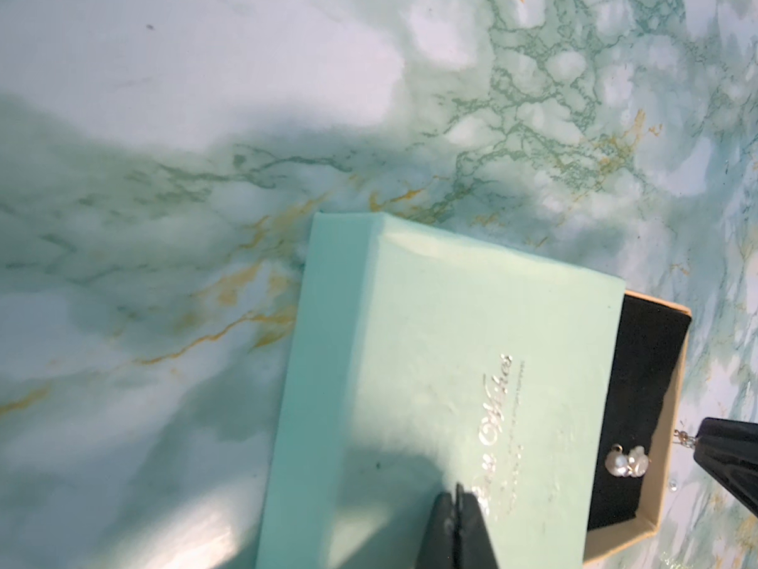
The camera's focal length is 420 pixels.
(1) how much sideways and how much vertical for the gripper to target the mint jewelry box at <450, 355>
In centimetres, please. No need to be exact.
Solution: right by 0 cm, then up by 3 cm
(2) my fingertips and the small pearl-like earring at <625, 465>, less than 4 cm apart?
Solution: no
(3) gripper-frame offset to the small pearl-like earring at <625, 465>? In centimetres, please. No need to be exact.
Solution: right by 7 cm, then down by 4 cm, then forward by 5 cm
